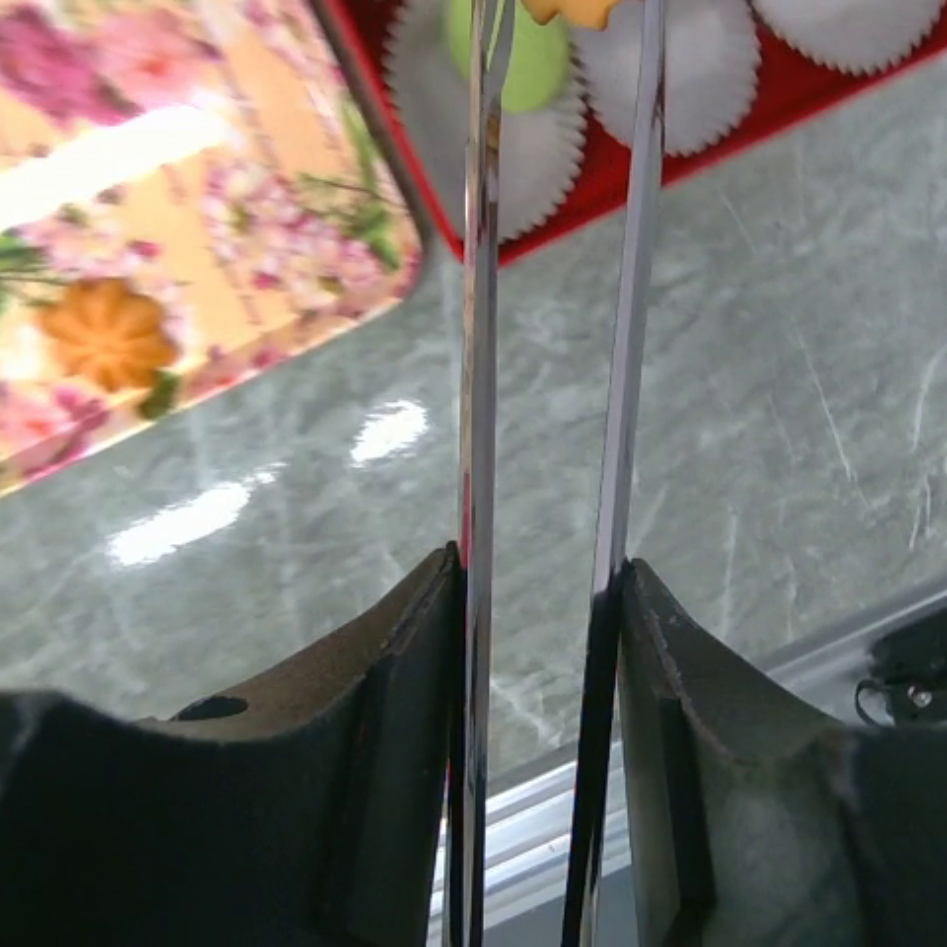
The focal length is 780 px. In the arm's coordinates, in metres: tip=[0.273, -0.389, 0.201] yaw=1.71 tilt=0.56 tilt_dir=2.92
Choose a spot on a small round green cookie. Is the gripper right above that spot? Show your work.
Small round green cookie: at (541, 48)
Going straight down, the gripper lands at: (544, 569)
Gap right in the picture ≈ 0.026 m
Gap up in the picture ≈ 0.112 m
Picture right, in the arm's axes = (cos(yaw), sin(yaw)) = (cos(1.71), sin(1.71)) = (-0.139, 0.990)
Picture up, in the arm's axes = (-sin(yaw), cos(yaw)) = (-0.990, -0.139)
Move = gap right · picture right + gap up · picture up = 0.026 · (-0.139, 0.990) + 0.112 · (-0.990, -0.139) = (-0.114, 0.010) m
Goal = tip + move = (0.273, -0.389) + (-0.114, 0.010) = (0.159, -0.379) m
Distance to move = √((-0.114)² + 0.010²) = 0.114 m
Lined up (within 0.02 m)? 0.114 ≥ 0.02, so no
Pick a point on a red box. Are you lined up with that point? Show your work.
Red box: at (803, 89)
Going straight down, the gripper lands at: (544, 569)
Gap right in the picture ≈ 0.126 m
Gap up in the picture ≈ 0.105 m
Picture right, in the arm's axes = (cos(yaw), sin(yaw)) = (cos(1.71), sin(1.71)) = (-0.139, 0.990)
Picture up, in the arm's axes = (-sin(yaw), cos(yaw)) = (-0.990, -0.139)
Move = gap right · picture right + gap up · picture up = 0.126 · (-0.139, 0.990) + 0.105 · (-0.990, -0.139) = (-0.121, 0.110) m
Goal = tip + move = (0.273, -0.389) + (-0.121, 0.110) = (0.152, -0.279) m
Distance to move = √((-0.121)² + 0.110²) = 0.164 m
Lined up (within 0.02 m)? 0.164 ≥ 0.02, so no
